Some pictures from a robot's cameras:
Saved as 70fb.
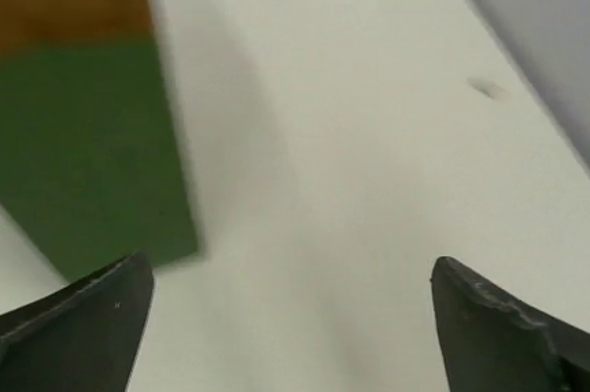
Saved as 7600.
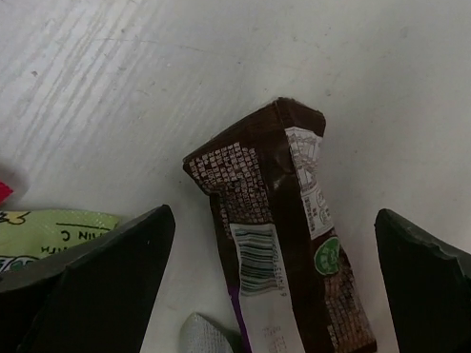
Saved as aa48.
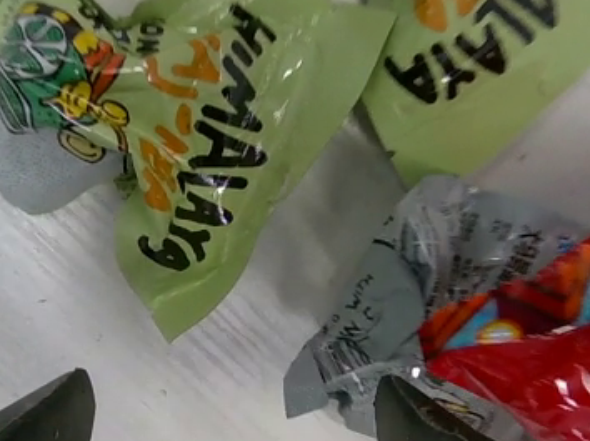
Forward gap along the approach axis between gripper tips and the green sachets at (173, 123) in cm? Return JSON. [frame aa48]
{"answer_cm": 4.8}

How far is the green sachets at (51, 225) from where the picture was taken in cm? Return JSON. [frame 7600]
{"answer_cm": 13.8}

